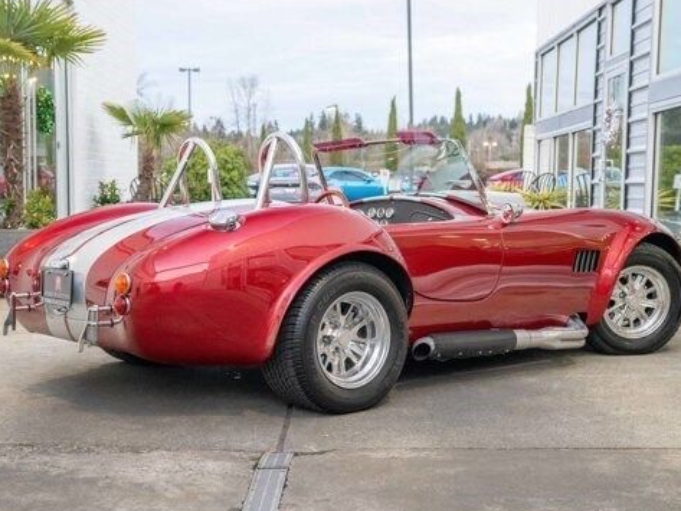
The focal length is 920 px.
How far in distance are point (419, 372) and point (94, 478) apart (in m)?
2.31

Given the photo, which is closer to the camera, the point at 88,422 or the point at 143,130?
the point at 88,422

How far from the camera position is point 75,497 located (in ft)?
10.5

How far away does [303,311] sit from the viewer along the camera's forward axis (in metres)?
4.08

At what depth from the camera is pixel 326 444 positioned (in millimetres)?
3847

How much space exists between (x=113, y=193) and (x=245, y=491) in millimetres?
9687

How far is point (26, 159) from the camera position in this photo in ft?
32.4

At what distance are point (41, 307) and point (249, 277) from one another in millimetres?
1103

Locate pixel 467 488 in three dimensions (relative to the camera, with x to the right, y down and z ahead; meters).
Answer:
(0.46, 0.84, 3.30)

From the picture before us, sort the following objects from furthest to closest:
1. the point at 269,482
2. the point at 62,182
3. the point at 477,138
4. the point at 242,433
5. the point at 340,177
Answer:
the point at 477,138 → the point at 62,182 → the point at 340,177 → the point at 242,433 → the point at 269,482

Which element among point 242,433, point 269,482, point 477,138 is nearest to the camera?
point 269,482

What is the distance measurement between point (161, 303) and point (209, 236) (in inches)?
14.2

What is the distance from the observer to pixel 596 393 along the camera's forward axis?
15.5 ft

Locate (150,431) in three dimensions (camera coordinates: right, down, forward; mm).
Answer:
(-841, 778, 4048)

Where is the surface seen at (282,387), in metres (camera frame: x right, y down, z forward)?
(-0.26, 0.61, 4.21)

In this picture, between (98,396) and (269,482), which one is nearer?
(269,482)

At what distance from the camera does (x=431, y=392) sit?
4.77 meters

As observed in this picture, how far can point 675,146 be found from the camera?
9692mm

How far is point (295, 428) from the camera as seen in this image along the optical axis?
4.09 meters

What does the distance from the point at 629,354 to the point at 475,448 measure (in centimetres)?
233

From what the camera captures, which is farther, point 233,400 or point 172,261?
point 233,400

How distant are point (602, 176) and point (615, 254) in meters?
7.39

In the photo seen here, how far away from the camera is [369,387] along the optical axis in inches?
171
